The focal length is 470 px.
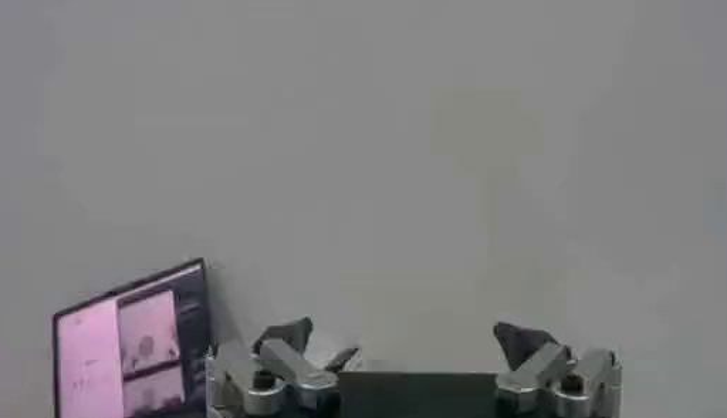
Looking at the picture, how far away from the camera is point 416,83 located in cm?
70.4

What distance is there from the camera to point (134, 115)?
89.2cm

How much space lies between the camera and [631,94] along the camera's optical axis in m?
0.604

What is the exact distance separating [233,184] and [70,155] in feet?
1.257

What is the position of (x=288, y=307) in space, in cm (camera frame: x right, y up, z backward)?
(-12.6, -16.9, -80.4)

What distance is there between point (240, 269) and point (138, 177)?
27.5 centimetres

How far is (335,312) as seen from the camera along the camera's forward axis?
774 mm

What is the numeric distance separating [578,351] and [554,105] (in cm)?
34.7

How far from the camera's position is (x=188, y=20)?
0.837 meters

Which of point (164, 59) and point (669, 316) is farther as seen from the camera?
point (164, 59)

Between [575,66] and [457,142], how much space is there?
0.189 meters

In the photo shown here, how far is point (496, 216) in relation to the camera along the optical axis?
67.7 centimetres

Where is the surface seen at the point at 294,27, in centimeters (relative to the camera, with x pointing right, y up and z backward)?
(-11.1, 29.5, -76.8)

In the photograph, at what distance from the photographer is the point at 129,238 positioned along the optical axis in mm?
914

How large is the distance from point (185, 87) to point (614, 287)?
0.771 meters

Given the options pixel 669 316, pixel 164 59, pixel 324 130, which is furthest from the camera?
pixel 164 59

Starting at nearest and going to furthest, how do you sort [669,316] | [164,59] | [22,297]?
[669,316]
[164,59]
[22,297]

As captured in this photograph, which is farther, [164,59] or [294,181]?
[164,59]

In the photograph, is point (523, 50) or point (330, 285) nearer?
point (523, 50)

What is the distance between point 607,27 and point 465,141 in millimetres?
237

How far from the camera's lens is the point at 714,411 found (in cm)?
59.4

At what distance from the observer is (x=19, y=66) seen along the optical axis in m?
0.979

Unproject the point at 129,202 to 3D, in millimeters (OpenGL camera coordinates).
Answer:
(-444, 12, -909)
